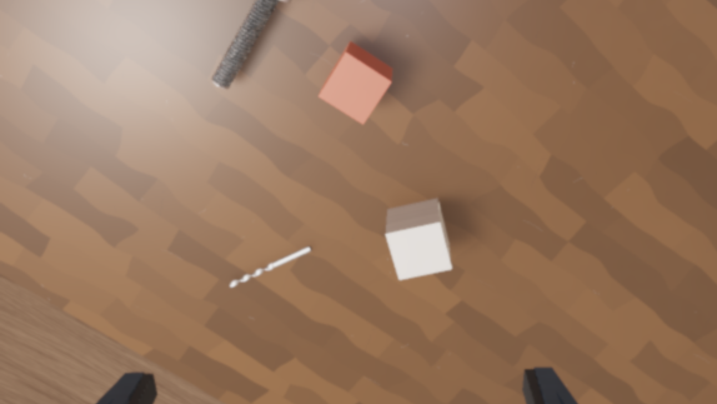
how far ahead along the gripper direction is the block at 417,239
Answer in mm. No need to be exact. Answer in JSON.
Answer:
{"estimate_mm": 257}
Along the approach direction, how far must the gripper still advance to reach the bolt? Answer in mm. No need to be exact. Answer in JSON.
Answer:
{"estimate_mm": 275}
Is the surface at 638,84 positioned to the left or right of the gripper in this frame? Answer in JSON.
Answer:
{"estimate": "right"}
To center the gripper on the bolt, go left or right? Answer in JSON.
Answer:
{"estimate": "left"}
What's the spacing between the jaw tips and the surface at 235,141? Answer in mm. No need to be exact. Answer in JSON.
Answer:
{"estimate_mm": 312}
How far forward, along the gripper's axis, is the block at 356,83 from the tips of the jaws? Answer in mm. No need to be exact. Answer in JSON.
Answer:
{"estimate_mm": 260}
Is it a move to the right to line the TCP up with the block at 417,239? Answer in JSON.
Answer:
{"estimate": true}
Is the drill bit positioned to the left or right of the gripper in this frame? Answer in JSON.
Answer:
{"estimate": "left"}
